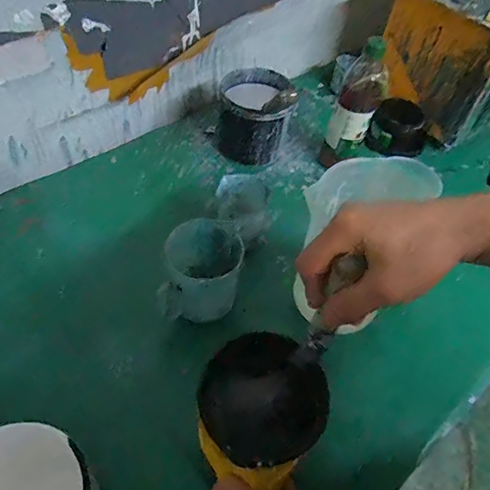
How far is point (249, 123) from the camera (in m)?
0.706
